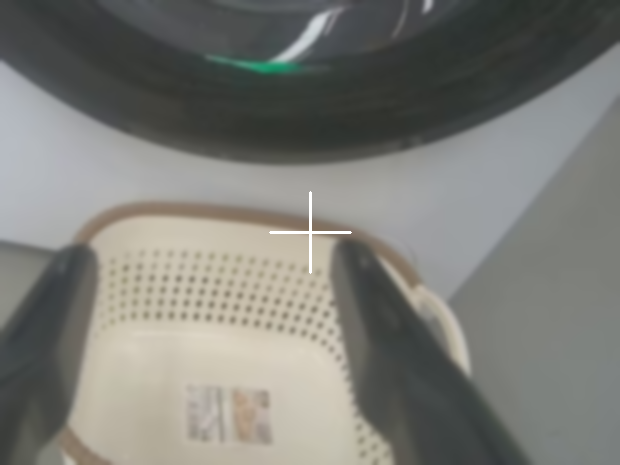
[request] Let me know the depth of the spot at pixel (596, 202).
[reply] 0.931 metres
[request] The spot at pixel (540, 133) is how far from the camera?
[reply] 0.431 metres
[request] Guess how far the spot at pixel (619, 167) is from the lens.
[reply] 1.029 metres
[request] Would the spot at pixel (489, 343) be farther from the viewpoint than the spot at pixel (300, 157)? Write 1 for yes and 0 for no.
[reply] 1
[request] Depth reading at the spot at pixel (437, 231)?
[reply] 0.504 metres
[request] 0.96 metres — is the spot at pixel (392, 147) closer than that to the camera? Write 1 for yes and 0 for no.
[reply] 1
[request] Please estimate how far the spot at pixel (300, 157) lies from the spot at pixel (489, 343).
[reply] 0.362 metres
